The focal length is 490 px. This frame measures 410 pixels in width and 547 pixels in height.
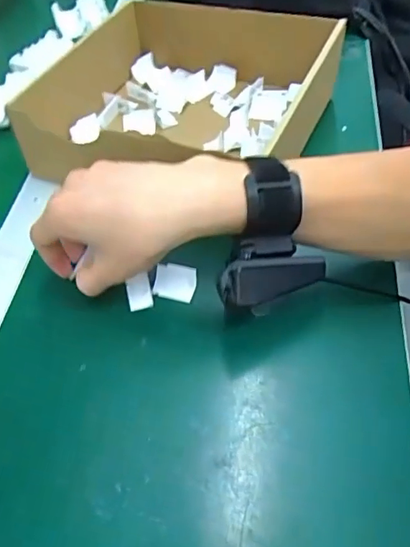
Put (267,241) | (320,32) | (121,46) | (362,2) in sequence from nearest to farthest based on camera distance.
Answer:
(267,241) → (320,32) → (121,46) → (362,2)

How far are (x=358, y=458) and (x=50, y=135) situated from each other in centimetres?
35.4

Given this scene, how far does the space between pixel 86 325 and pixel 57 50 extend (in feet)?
1.433

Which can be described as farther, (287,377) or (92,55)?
(92,55)

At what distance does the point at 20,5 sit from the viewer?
4.304 ft

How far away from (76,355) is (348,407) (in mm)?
190

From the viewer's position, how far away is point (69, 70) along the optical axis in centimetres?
47.1

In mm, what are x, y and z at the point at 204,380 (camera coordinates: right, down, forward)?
(-1, 74, 329)

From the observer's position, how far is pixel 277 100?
0.534 m

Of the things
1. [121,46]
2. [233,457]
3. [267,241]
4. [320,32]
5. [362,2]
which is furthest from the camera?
[362,2]

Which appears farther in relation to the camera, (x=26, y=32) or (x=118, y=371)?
(x=26, y=32)

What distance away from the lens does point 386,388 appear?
324 mm

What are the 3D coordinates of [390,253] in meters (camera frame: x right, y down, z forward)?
(0.126, -0.012, 0.346)

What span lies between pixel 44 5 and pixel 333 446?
1.397m

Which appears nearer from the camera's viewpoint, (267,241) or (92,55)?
(267,241)

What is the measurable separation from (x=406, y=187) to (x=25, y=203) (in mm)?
325

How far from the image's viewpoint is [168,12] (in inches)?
21.89

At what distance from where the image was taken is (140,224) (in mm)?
301

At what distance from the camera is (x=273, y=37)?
0.537 metres

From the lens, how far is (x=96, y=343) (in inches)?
13.84

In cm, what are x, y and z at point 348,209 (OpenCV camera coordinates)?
(9.1, -3.9, 32.5)

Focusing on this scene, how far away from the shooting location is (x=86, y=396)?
0.326 metres

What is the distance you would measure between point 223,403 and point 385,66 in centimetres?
49.6
